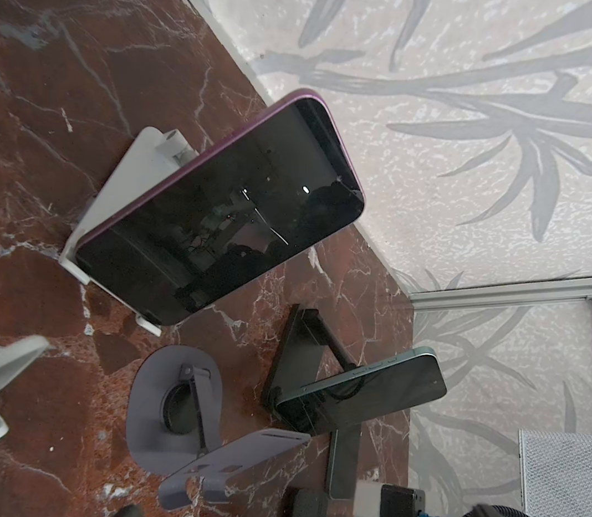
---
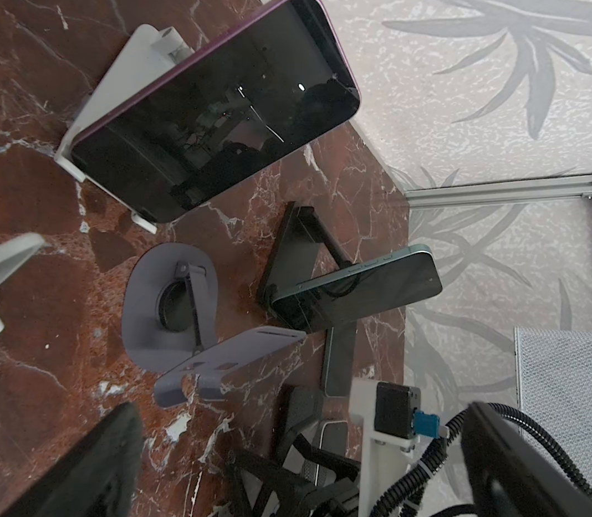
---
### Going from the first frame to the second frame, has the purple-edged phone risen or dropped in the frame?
Risen

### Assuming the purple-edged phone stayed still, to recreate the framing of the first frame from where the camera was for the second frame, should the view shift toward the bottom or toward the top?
Toward the top

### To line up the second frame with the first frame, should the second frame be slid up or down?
Down

